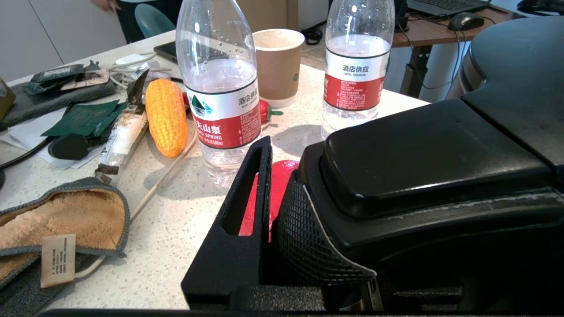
Operator: Always grabbing the leftmost remaining item in view, which of the paper cup or the toy corn gets picked second?
A) the toy corn B) the paper cup
Robot: B) the paper cup
Operator: To push the toy corn off the farther of the photo's left and right edges, which side of it do I poke, right or left?
A) left B) right
Robot: A) left
Operator: Which side of the photo, top or bottom, should a crop start from so that the paper cup disappears before the toy corn?
A) top B) bottom
Robot: A) top
